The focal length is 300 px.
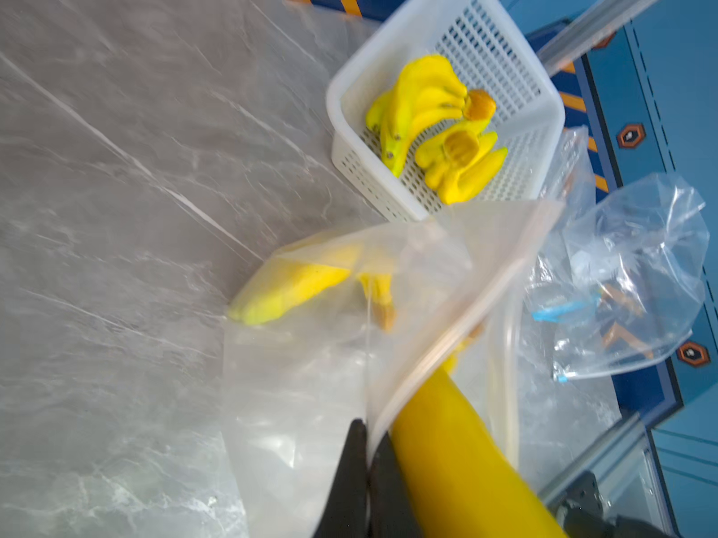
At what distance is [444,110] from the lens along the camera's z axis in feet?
1.345

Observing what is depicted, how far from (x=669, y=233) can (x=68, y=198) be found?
643 millimetres

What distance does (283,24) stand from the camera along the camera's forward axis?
383mm

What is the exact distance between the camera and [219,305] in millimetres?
307

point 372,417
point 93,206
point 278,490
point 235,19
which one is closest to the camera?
point 372,417

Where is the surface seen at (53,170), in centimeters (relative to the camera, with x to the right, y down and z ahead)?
(-26.1, -8.0, 26.7)

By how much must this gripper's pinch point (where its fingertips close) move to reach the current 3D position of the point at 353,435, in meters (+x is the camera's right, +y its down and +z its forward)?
(-0.005, -0.006, -0.011)

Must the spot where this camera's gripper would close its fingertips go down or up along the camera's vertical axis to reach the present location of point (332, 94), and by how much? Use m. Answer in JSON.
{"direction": "up", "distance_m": 0.198}

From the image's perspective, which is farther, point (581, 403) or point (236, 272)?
point (581, 403)

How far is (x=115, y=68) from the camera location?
29.7cm

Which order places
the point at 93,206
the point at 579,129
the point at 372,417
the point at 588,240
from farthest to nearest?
the point at 579,129
the point at 588,240
the point at 93,206
the point at 372,417

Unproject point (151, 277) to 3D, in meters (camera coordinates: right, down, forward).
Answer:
(-0.191, 0.007, 0.286)

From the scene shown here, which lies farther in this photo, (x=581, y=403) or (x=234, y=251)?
(x=581, y=403)

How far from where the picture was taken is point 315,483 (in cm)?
31.2

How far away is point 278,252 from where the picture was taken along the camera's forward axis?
0.337m

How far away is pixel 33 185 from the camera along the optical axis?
260 millimetres

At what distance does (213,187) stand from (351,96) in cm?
16.9

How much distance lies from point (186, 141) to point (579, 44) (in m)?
0.753

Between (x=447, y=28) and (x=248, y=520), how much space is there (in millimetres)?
642

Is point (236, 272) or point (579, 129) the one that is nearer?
point (236, 272)

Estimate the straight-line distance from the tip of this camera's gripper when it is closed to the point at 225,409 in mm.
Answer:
251

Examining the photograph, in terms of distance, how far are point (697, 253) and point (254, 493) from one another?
0.563m

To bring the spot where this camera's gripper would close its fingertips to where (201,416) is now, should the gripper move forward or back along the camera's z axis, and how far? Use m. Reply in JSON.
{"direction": "forward", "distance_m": 0.192}

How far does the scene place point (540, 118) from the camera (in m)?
0.466

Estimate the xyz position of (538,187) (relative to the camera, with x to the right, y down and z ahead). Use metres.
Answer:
(0.240, -0.102, 0.391)

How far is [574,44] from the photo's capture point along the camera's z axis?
59.9 cm

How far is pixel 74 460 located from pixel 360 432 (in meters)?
0.293
